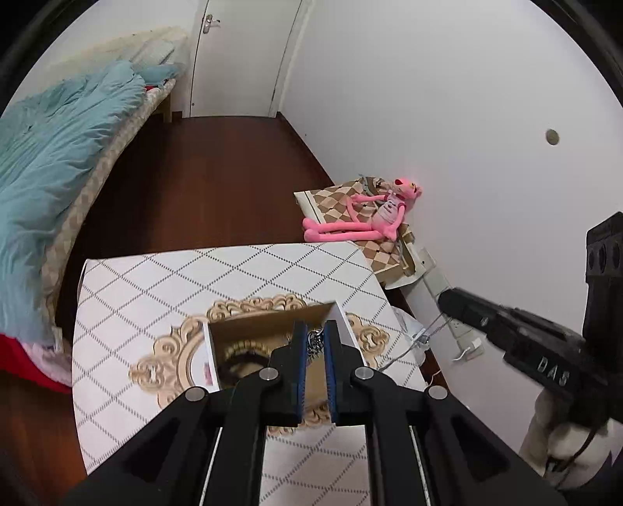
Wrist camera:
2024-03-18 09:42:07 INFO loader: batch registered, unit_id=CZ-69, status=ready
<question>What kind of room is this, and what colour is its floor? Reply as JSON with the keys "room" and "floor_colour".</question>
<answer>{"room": "bedroom", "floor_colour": "dark brown"}</answer>
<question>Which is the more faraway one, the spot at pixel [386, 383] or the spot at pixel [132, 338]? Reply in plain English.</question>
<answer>Of the spot at pixel [386, 383] and the spot at pixel [132, 338], the one farther from the camera is the spot at pixel [132, 338].</answer>
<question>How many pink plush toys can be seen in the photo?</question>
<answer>one</answer>
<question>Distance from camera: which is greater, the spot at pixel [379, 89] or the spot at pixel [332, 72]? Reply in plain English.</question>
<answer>Between the spot at pixel [379, 89] and the spot at pixel [332, 72], the more distant from the lens is the spot at pixel [332, 72].</answer>
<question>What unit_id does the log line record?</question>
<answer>CZ-69</answer>
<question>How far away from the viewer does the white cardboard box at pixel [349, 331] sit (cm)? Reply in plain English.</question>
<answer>Judging by eye, the white cardboard box at pixel [349, 331] is 29.6 cm from the camera.</answer>
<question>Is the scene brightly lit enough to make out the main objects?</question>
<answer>Yes, the lighting is good enough to see the main objects clearly.</answer>
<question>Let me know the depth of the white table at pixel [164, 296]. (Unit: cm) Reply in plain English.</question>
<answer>Looking through the camera, the white table at pixel [164, 296] is about 32.0 cm away.</answer>
